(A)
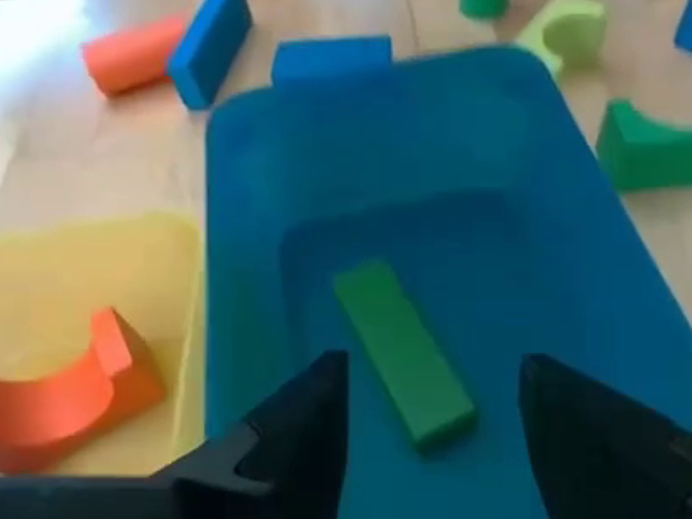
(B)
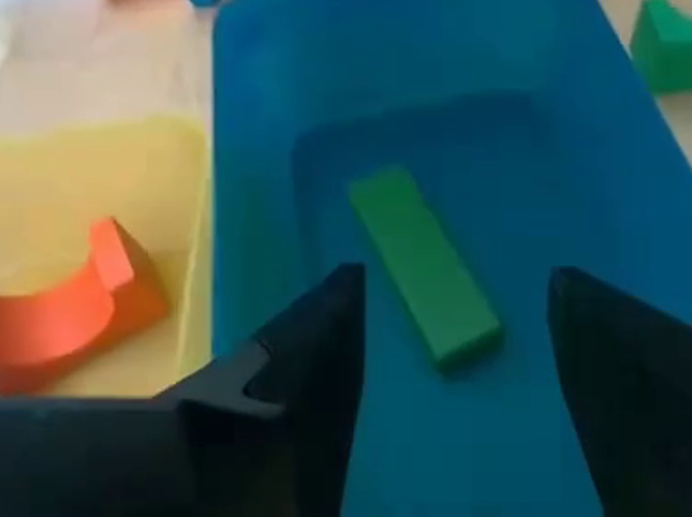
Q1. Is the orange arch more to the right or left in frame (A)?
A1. left

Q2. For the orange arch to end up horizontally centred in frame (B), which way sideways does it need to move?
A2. right

